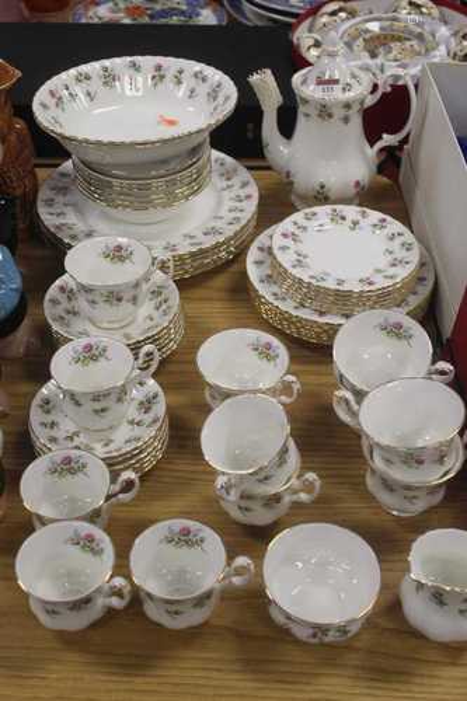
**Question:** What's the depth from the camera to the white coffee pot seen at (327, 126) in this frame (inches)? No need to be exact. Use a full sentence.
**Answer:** The estimated depth of the white coffee pot seen at (327, 126) from the camera is 62in.

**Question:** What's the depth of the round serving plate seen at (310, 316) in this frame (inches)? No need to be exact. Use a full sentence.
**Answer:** The estimated depth of the round serving plate seen at (310, 316) from the camera is 59in.

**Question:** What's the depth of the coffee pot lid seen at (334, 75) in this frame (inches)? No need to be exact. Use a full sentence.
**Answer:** The estimated depth of the coffee pot lid seen at (334, 75) from the camera is 61in.

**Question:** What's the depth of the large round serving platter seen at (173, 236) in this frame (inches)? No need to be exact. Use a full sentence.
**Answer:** The estimated depth of the large round serving platter seen at (173, 236) from the camera is 63in.

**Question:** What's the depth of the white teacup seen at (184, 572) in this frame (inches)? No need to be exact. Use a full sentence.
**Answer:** The estimated depth of the white teacup seen at (184, 572) from the camera is 50in.

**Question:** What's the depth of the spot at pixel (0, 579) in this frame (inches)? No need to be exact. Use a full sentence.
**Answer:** The estimated depth of the spot at pixel (0, 579) from the camera is 51in.

